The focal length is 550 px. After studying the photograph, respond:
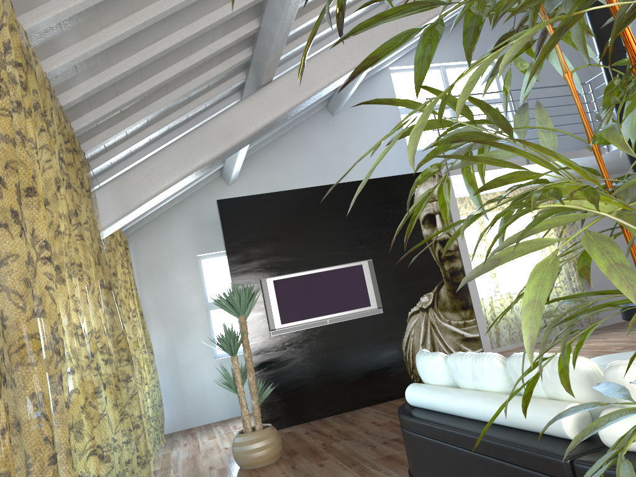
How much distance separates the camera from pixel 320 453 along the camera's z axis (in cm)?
456

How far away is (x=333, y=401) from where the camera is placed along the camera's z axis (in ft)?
20.1

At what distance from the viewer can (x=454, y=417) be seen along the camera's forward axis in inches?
103

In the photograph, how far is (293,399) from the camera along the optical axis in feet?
19.7

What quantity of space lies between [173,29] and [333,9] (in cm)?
193

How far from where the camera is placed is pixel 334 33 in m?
5.85

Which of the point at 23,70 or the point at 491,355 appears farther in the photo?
the point at 23,70

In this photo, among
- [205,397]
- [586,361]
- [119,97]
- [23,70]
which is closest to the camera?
[586,361]

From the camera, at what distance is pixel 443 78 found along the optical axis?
934 cm

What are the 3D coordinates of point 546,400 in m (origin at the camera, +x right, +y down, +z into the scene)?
(0.83, 0.59, 2.01)

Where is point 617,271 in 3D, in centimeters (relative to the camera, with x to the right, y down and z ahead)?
(31, 3, 57)

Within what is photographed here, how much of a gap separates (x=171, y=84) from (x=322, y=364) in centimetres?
343

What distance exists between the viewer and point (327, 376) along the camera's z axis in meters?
6.16

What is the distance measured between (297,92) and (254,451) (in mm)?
3087

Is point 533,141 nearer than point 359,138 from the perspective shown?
No

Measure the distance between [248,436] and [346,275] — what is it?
2386mm

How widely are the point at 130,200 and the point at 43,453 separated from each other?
8.01 metres

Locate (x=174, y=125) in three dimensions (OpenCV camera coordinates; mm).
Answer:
(-1335, -1051, 5136)

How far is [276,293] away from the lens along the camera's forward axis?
614 cm

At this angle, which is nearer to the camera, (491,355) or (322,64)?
(491,355)

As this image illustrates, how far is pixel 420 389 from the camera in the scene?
9.50 ft

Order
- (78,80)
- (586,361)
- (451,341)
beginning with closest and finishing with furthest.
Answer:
(586,361) → (78,80) → (451,341)

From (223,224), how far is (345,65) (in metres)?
2.23
